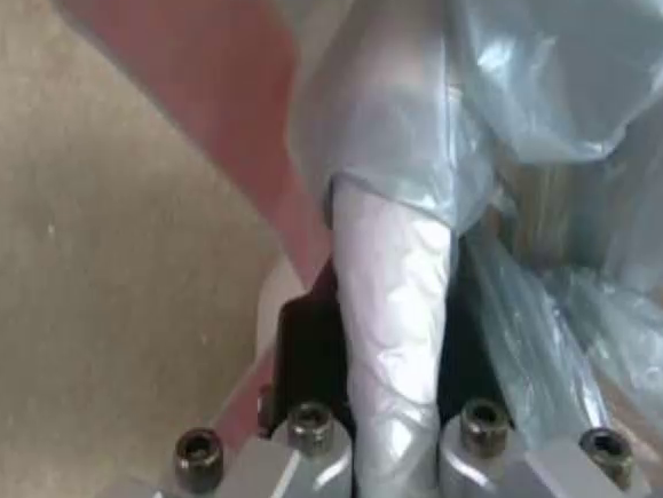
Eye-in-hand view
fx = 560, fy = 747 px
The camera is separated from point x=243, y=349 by 36.5 centimetres.
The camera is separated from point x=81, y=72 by 37.5 centimetres.
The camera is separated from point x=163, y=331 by 35.4 centimetres.
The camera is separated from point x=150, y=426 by 34.0 centimetres.
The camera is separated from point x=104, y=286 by 35.1 centimetres.
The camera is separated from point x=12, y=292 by 33.7 centimetres.
